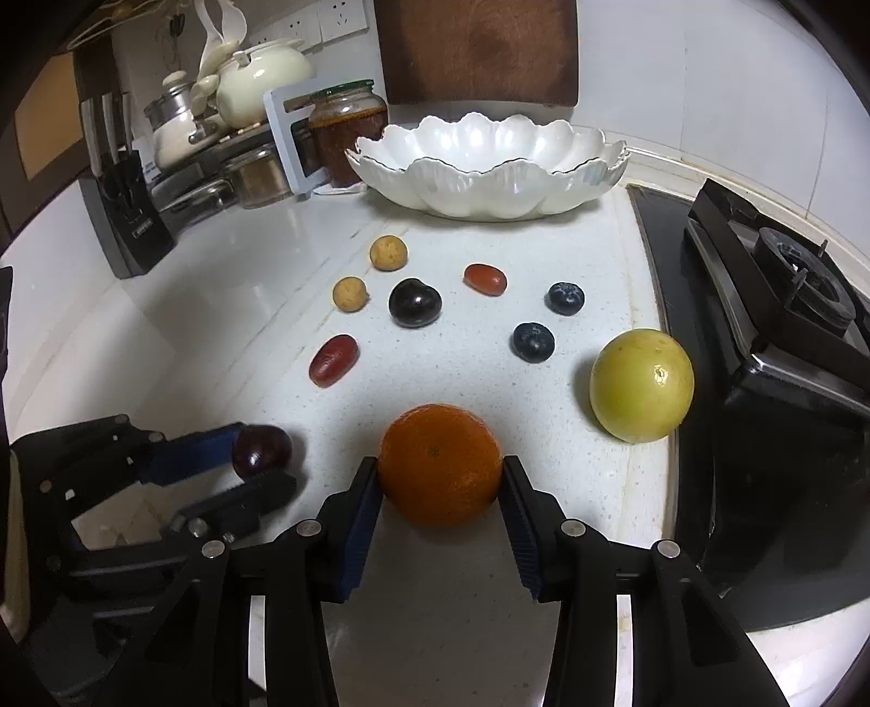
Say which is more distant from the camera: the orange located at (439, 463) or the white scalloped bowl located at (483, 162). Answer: the white scalloped bowl
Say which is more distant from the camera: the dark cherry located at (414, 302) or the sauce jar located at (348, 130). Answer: the sauce jar
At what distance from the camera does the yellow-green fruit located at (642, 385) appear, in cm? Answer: 10.8 cm
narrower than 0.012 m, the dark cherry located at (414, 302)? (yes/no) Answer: no
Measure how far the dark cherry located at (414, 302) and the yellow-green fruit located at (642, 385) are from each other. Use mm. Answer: 121 mm
